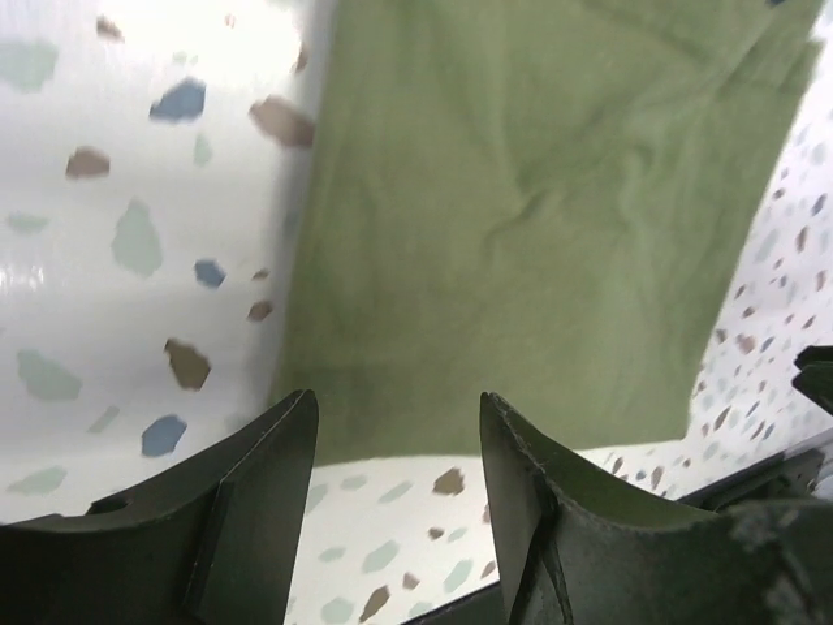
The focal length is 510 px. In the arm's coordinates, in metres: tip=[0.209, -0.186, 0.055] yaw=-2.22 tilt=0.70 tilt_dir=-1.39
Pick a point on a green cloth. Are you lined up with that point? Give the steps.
Green cloth: at (542, 169)
Spot straight below the gripper: (346, 353)
Gap right in the picture ≈ 0.087 m
Gap up in the picture ≈ 0.060 m
Picture right, in the arm's axes = (cos(yaw), sin(yaw)) = (cos(-2.22), sin(-2.22)) = (-0.605, -0.797)
Picture up, in the arm's axes = (-sin(yaw), cos(yaw)) = (0.797, -0.605)
Move = gap right × picture right + gap up × picture up = 0.087 × (-0.605, -0.797) + 0.060 × (0.797, -0.605) = (-0.005, -0.106) m
Goal = tip + move = (0.209, -0.186) + (-0.005, -0.106) = (0.204, -0.292) m
Length of the move = √((-0.005)² + (-0.106)²) = 0.106 m
Lined up (within 0.02 m)? 0.106 ≥ 0.02, so no
